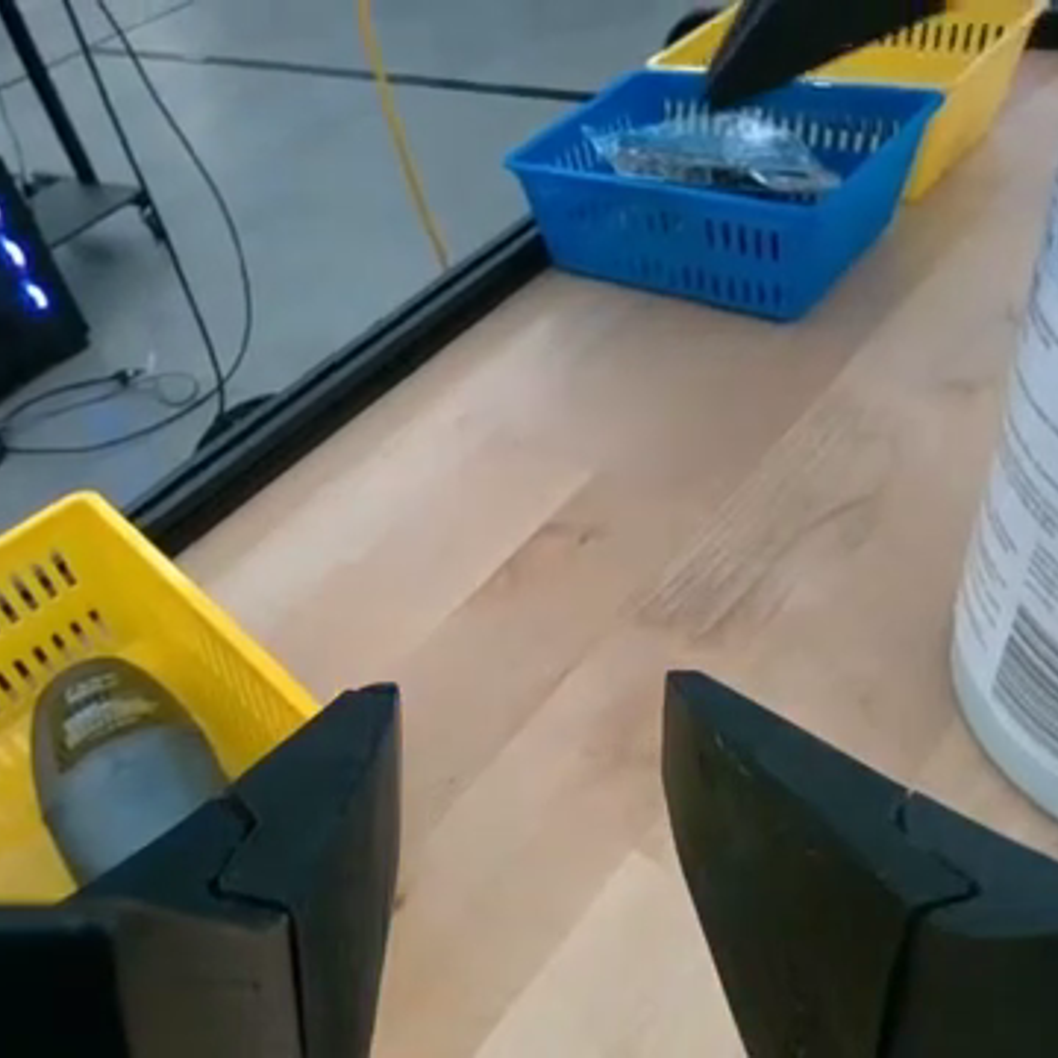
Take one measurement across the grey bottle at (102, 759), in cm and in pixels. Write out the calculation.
Real size ≈ 4.3 cm
Endpoints: (40, 801), (182, 707)
Size in pixels = √((182 - 40)² + (801 - 707)²) = 170 px
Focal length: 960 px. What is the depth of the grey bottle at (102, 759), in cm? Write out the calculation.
Distance from the camera = focal length × real size / size in pixels = 960 × 4.3 / 170 = 24.3 cm
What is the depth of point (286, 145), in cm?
322.5
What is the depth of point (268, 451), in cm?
39.5
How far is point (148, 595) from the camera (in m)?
0.291
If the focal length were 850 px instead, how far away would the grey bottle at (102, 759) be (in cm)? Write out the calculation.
Distance from the camera = focal length × real size / size in pixels = 850 × 4.3 / 170 = 21.5 cm
